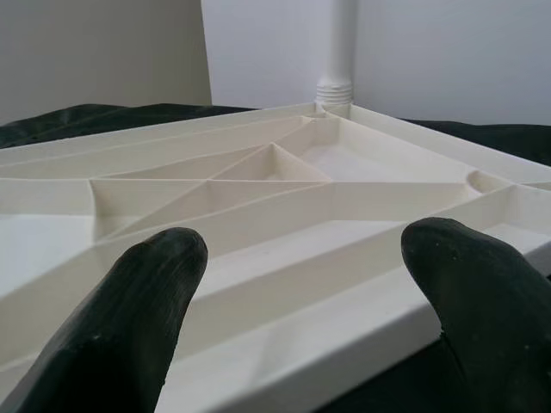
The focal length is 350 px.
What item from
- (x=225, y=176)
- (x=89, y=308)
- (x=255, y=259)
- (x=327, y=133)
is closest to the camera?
(x=89, y=308)

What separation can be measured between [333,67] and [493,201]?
31.4 cm

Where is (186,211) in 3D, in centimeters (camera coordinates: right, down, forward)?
(-5.5, 0.7, 21.9)

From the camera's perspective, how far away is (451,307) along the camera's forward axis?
0.260 feet

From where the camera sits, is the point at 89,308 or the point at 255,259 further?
the point at 255,259

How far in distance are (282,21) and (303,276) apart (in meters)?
0.41

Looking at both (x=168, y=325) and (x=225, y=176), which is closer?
(x=168, y=325)

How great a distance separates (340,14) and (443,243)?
1.410 feet

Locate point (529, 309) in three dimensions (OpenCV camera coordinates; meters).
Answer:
(0.044, 0.019, 0.060)

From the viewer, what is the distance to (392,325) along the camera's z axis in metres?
0.14

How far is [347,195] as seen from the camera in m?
0.23

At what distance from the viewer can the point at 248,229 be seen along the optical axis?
0.21 metres

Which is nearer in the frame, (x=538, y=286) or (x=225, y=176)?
(x=538, y=286)

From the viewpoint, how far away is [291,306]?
0.526 ft

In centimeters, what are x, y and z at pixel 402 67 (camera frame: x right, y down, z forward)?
(15.7, -16.2, 42.8)

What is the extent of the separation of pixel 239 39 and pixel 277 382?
0.49 meters

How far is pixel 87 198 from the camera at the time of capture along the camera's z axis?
240mm

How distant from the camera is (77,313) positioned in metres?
0.06

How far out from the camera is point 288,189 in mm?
226

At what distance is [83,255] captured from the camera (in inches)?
6.39

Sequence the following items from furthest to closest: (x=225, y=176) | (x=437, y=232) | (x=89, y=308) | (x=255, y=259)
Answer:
(x=225, y=176)
(x=255, y=259)
(x=437, y=232)
(x=89, y=308)

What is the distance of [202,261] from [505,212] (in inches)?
7.75

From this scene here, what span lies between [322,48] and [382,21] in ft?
0.26
